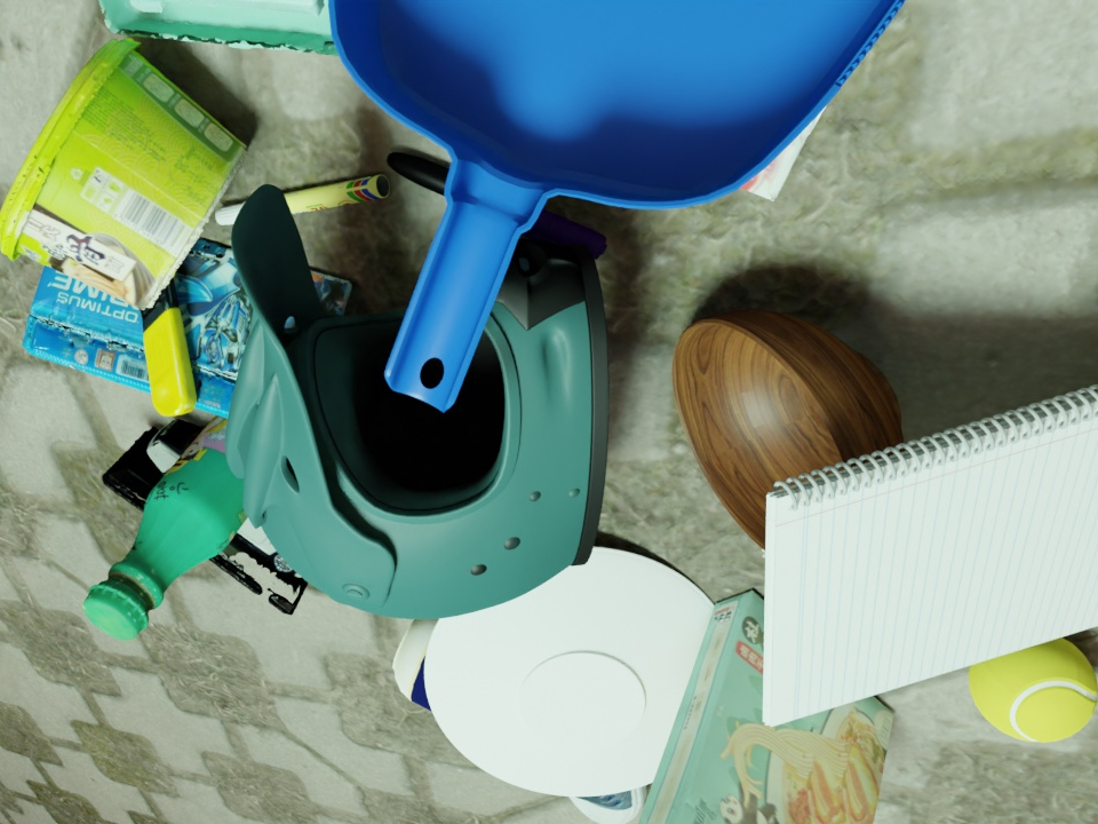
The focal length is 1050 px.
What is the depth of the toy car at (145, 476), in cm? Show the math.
Endpoints: (127, 449), (307, 588)
Physical span: about 18.8 cm
Apparent span = sqrt((307 - 127)^2 + (588 - 449)^2) = 227 px
Distance from the camera = focal length * physical span / apparent span = 1050 * 18.8 / 227 = 87.0 cm
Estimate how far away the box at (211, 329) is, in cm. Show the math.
Endpoints: (24, 347), (351, 283)
Physical span: about 23.9 cm
Apparent span = sqrt((351 - 24)^2 + (347 - 283)^2) = 333 px
Distance from the camera = focal length * physical span / apparent span = 1050 * 23.9 / 333 = 75.4 cm
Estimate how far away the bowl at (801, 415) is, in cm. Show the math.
Endpoints: (709, 317), (823, 468)
Physical span: about 9.8 cm
Apparent span = sqrt((823 - 709)^2 + (468 - 317)^2) = 189 px
Distance from the camera = focal length * physical span / apparent span = 1050 * 9.8 / 189 = 54.4 cm
